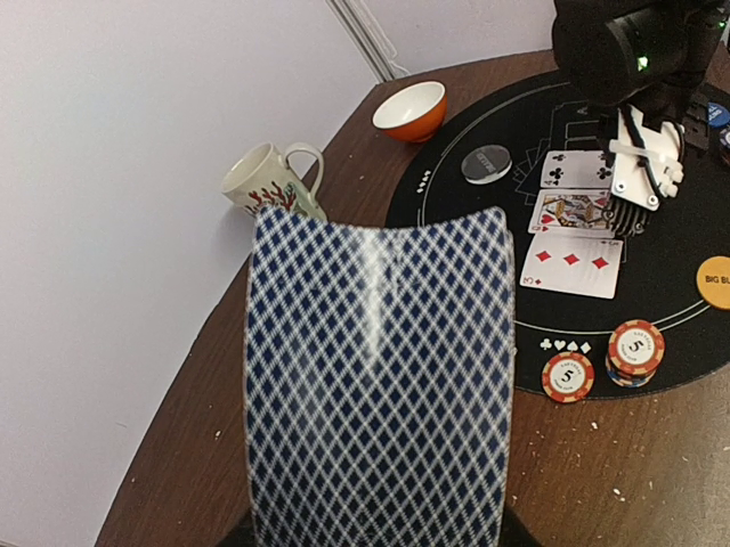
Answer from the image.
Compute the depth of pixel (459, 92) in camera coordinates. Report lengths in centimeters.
57.6cm
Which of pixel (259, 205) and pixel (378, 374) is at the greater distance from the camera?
Pixel (259, 205)
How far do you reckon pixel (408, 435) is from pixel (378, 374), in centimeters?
1.3cm
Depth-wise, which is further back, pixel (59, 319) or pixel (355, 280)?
Pixel (59, 319)
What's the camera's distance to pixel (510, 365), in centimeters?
6.6cm
